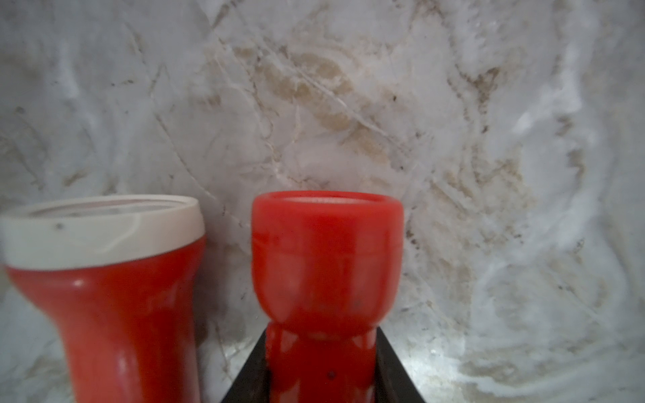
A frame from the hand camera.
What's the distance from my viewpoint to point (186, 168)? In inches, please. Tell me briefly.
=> 3.8 in, roughly.
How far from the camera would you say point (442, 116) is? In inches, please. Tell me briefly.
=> 3.5 in, roughly.
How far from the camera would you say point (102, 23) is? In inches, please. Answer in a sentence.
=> Point (102, 23) sits about 3.7 in away.
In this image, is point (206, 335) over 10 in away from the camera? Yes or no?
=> No.
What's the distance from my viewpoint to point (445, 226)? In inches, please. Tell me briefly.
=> 3.6 in.
